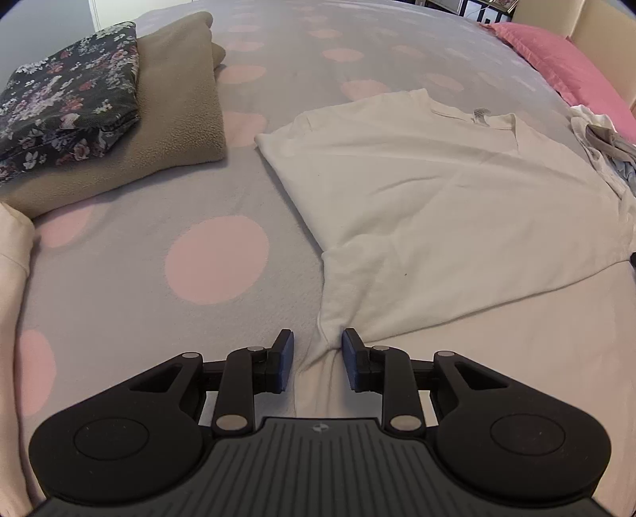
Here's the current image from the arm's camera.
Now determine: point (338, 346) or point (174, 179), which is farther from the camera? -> Point (174, 179) is the farther one.
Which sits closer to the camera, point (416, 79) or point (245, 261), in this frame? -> Point (245, 261) is the nearer one.
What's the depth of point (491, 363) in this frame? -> Around 170 millimetres.
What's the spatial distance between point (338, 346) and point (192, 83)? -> 249 millimetres
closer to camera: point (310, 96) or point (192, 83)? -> Point (192, 83), I think.
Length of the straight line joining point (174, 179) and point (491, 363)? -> It comes to 284 millimetres.
